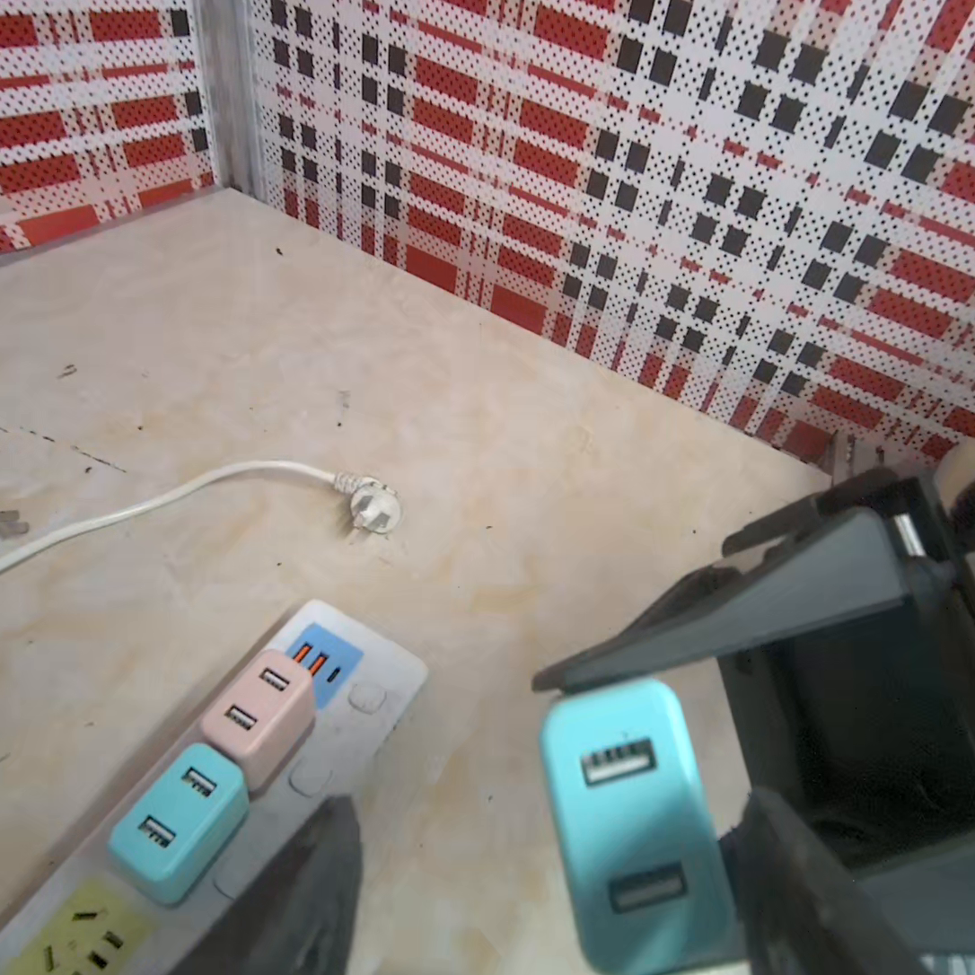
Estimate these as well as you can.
**Question:** Flicking between left and right images of a stereo camera here, which would appear to jump more: the pink charger @ 256,716 or the plug?
**Answer:** the plug

**Question:** In a depth map coloured red for near and blue for far, would the plug be bluer than the free yellow socket?
**Answer:** no

**Question:** Shifting my gaze from the pink charger @ 256,716 to the free yellow socket in this shot, do my eyes move left or right?
**Answer:** left

**Question:** Measuring horizontal pixel position from the image's left edge, is the teal charger @ 180,820 farther from that edge than the plug?
**Answer:** no

**Question:** If someone named the wrong side of the free yellow socket for the white strip from the camera's view, which side would a correction say: right or left?
**Answer:** right

**Question:** Trimming the picture strip by strip from its bottom, does the free yellow socket survive longer than the white strip?
**Answer:** no

